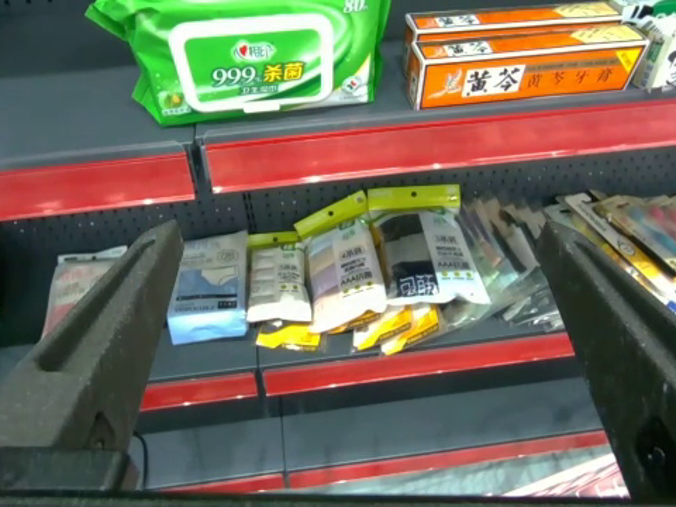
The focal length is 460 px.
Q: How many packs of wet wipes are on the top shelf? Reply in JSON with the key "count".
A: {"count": 1}
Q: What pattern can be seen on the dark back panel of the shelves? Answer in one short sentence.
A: The back panel is covered in rows of small holes.
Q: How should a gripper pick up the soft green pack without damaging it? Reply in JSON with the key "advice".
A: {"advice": "Grip it gently around the body, and avoid pulling on the lid or squeezing the soft packaging too hard."}
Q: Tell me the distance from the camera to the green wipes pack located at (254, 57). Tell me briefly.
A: 13.1 inches.
